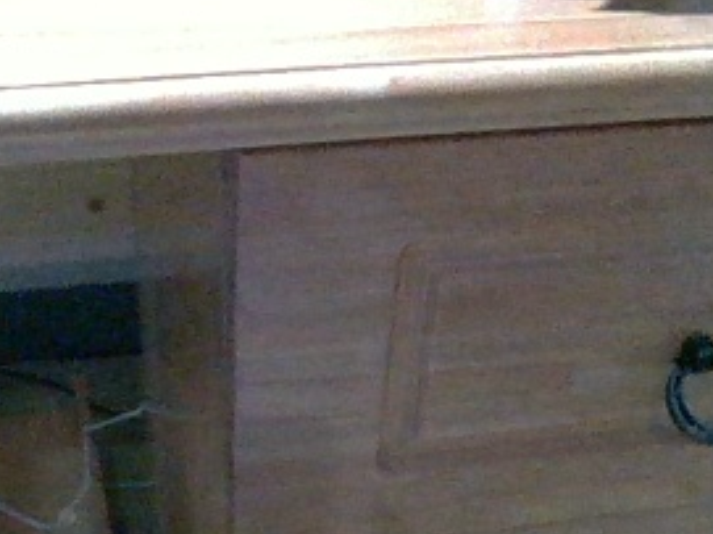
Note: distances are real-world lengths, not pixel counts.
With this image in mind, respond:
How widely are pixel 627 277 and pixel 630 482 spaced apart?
0.366ft

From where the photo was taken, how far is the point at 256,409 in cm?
41.4

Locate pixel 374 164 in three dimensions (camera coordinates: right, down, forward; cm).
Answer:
(0.5, -3.5, 37.4)

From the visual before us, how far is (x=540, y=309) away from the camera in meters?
0.425

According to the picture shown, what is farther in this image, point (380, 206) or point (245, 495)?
point (245, 495)

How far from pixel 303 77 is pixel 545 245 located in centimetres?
12.0

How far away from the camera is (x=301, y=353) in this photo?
1.334ft

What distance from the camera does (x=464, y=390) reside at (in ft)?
1.428

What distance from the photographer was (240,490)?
433 mm

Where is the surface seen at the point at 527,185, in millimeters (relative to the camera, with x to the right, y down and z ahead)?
(61, -29, 395)

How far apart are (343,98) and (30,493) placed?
2.964 feet

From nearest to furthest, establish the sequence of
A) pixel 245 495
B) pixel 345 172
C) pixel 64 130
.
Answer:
pixel 64 130 → pixel 345 172 → pixel 245 495

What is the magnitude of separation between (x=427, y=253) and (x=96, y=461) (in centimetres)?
88.0

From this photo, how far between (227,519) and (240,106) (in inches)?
7.61

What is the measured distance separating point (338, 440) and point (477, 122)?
14.4 centimetres

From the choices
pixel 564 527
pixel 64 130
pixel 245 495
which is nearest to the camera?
pixel 64 130

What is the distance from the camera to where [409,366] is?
1.385 feet

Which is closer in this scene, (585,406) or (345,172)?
(345,172)

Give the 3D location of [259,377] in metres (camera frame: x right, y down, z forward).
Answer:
(-0.038, 0.043, 0.406)

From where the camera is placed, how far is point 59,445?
119.6 centimetres

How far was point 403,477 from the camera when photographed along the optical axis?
45.1 centimetres

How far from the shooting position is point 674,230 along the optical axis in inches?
16.65
